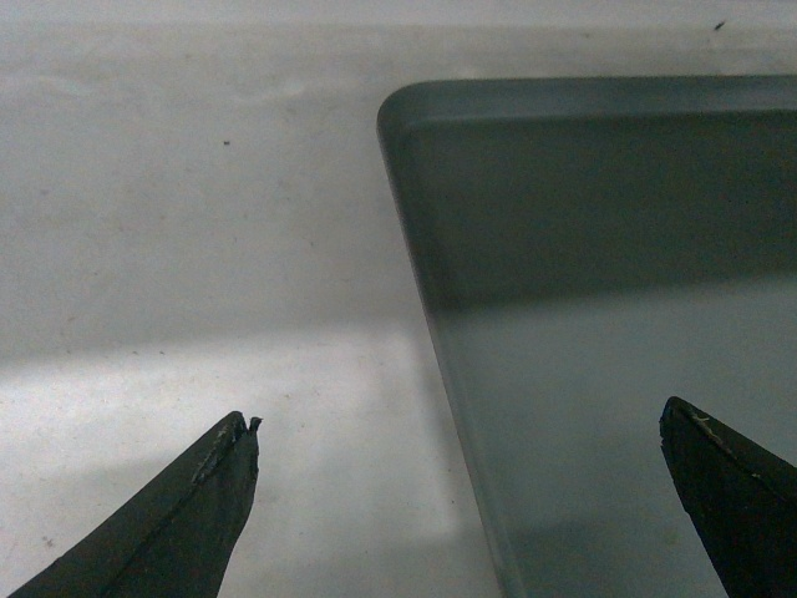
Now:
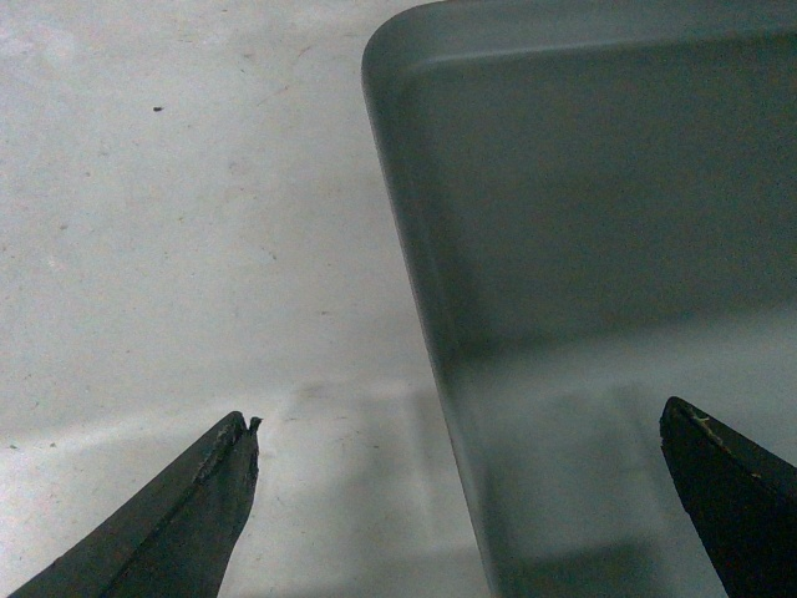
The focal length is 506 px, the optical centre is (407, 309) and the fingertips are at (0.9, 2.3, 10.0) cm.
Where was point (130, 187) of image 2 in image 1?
[206, 193]
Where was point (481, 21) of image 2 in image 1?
[461, 95]
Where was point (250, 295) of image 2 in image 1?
[294, 267]
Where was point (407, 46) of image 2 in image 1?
[408, 109]
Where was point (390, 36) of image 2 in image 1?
[396, 102]
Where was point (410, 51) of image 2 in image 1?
[410, 112]
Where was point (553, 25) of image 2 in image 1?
[512, 101]
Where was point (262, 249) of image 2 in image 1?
[302, 238]
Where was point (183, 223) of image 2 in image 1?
[246, 219]
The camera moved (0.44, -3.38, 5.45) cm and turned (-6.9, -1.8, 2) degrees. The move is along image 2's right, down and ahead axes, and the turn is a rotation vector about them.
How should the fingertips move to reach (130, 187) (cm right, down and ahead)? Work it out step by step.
Match in image 1: (206, 193)
Lens distortion: small
With the camera's turn undone = (206, 193) rotated by (6.9, 1.8, -2) degrees = (213, 136)
Disparity in x = 213 - 130 = 83 px
Pixels from centre = 213 - 407 = -194 px
Depth = (focal length * move right - pixels from centre * move ahead) / disparity = (506 * 0.44 - (-194) * 5.45) / 83 = (222.64 - (-1057.3)) / 83 = 1279.94 / 83 = 15.4 cm
Right of the camera = (x - centre x) * depth / focal length = (130 - 407) * 15.4 / 506 = -8.4 cm
Down from the camera = (y - centre y) * depth / focal length = (187 - 309) * 15.4 / 506 = -3.7 cm
From the fingertips = (right, down, depth) - fingertips = (-8.4, -3.7, 15.4) - (0.9, 2.3, 10.0) = (-9.3, -6.0, 5.4) cm
If I closed now, would that point be between the fingertips? no
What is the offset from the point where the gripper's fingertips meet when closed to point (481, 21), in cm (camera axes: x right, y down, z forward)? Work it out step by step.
Match in image 1: (461, 95)
Lens distortion: small
With the camera's turn undone = (461, 95) rotated by (6.9, 1.8, -2) degrees = (472, 16)
Disparity in x = 472 - 481 = -9 px, too small to triangulate
Depth: about 17.2 cm
Right of the camera = (x - centre x) * depth / focal length = (481 - 407) * 17.2 / 506 = 2.5 cm
Down from the camera = (y - centre y) * depth / focal length = (21 - 309) * 17.2 / 506 = -9.8 cm
From the fingertips = (right, down, depth) - fingertips = (2.5, -9.8, 17.2) - (0.9, 2.3, 10.0) = (1.6, -12.1, 7.2) cm
If I closed now, would that point be between the fingertips? no
